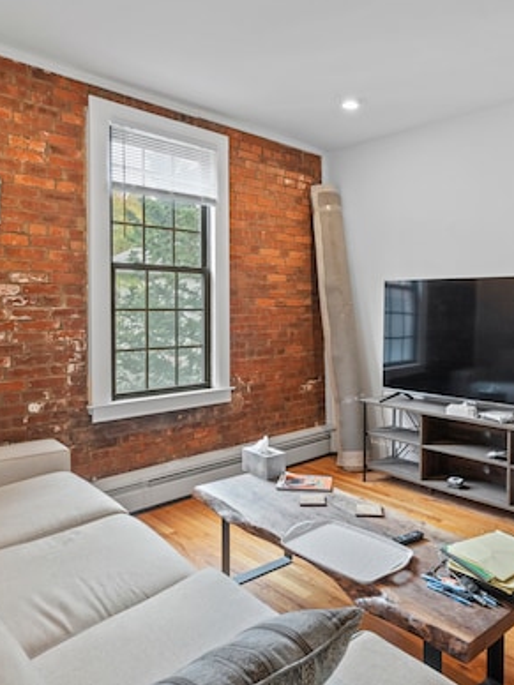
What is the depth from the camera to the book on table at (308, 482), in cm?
244.5
